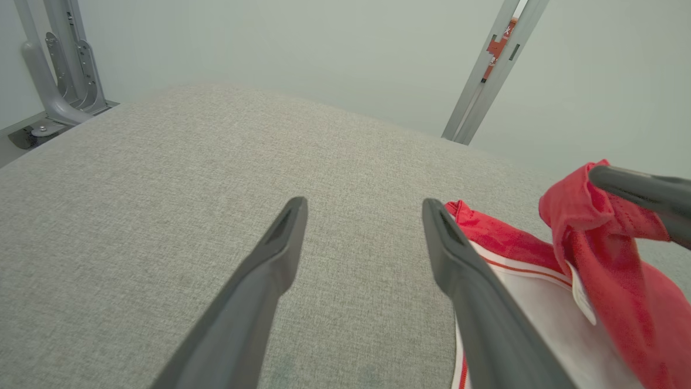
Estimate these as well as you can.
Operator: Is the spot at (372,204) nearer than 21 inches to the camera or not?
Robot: Yes.
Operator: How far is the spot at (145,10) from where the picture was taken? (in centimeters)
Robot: 66.7
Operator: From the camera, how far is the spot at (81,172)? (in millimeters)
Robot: 239
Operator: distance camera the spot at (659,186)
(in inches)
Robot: 4.3
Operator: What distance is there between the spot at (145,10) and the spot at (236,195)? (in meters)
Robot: 0.718
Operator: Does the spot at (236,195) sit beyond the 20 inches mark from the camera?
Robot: No.
